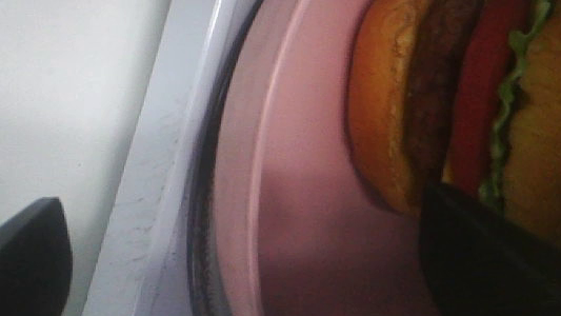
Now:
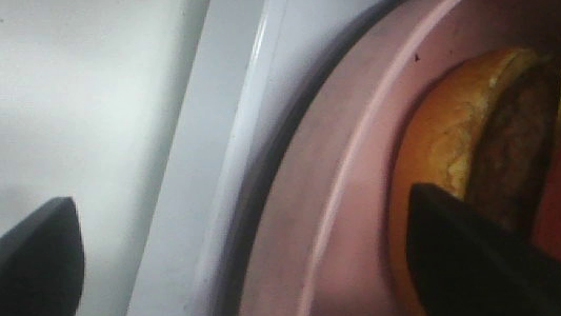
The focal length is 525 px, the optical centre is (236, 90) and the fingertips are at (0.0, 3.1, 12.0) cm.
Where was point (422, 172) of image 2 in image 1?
[376, 42]
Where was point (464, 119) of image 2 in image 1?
out of view
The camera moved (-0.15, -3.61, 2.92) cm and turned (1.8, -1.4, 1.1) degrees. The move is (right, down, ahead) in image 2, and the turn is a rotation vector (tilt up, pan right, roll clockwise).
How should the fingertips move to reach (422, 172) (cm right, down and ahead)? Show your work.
In image 1: (376, 42)
Lens distortion: small
With the camera's turn undone = (376, 42) rotated by (-1.8, 1.4, -1.1) degrees = (389, 56)
Shift in y = 56 − 172 = -116 px
Pixels from centre = 56 − 90 = -34 px
Depth = (focal length × move down − pixels from centre × move ahead) ÷ shift = (525 × (-3.61) − (-34) × 2.92) ÷ (-116) = (-1895.25 − (-99.28)) ÷ (-116) = -1795.97 ÷ (-116) = 15.5 cm
Right of the camera = (x − centre x) × depth ÷ focal length = (422 − 236) × 15.5 ÷ 525 = 5.5 cm
Down from the camera = (y − centre y) × depth ÷ focal length = (172 − 90) × 15.5 ÷ 525 = 2.4 cm
Offset = (right, down, depth) − fingertips = (5.5, 2.4, 15.5) − (0.0, 3.1, 12.0) = (5.5, -0.7, 3.5) cm
Between the fingers? no
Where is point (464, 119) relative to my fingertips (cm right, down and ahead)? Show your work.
In image 1: out of view, so can't triangulate
Estimated depth ≈ 15.5 cm
Right of the camera = (x − centre x) × depth ÷ focal length = (464 − 236) × 15.5 ÷ 525 = 6.7 cm
Down from the camera = (y − centre y) × depth ÷ focal length = (119 − 90) × 15.5 ÷ 525 = 0.9 cm
Offset = (right, down, depth) − fingertips = (6.7, 0.9, 15.5) − (0.0, 3.1, 12.0) = (6.7, -2.2, 3.5) cm
Between the fingers? no
